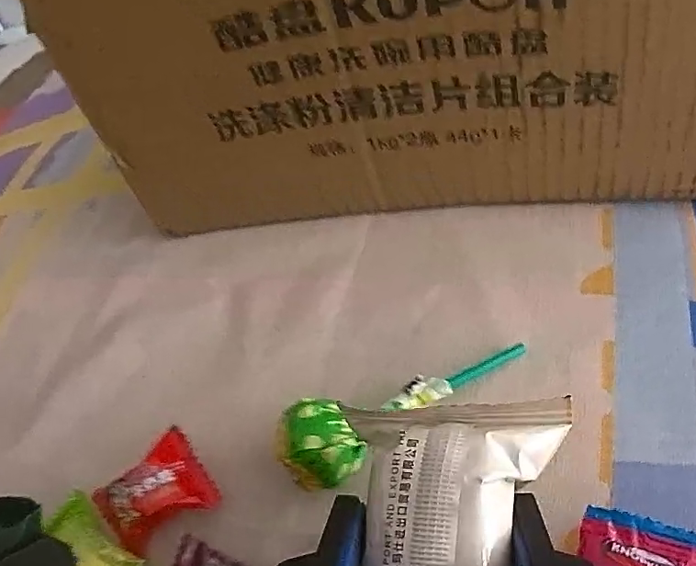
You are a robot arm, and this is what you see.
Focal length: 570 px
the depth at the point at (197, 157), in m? I'd estimate 0.202 m.
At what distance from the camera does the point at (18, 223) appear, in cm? That's 31.6 cm.
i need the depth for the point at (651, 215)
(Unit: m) Estimated at 0.182 m.
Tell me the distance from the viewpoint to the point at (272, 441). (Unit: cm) It's about 16.7 cm away.
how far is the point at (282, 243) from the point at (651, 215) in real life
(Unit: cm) Just about 13.9 cm.
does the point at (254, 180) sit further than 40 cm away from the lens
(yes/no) No.
